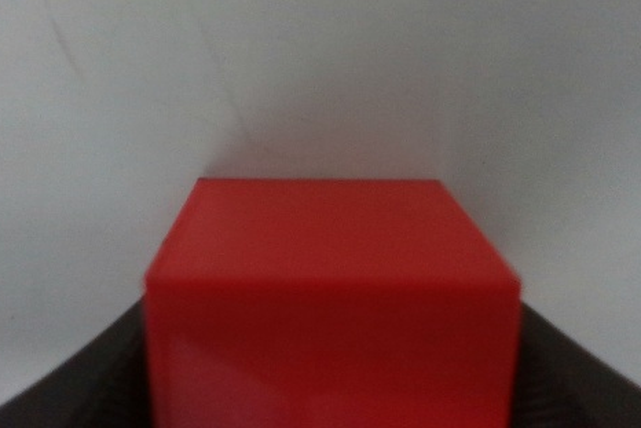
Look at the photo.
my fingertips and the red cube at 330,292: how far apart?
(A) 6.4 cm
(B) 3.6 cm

(B) 3.6 cm

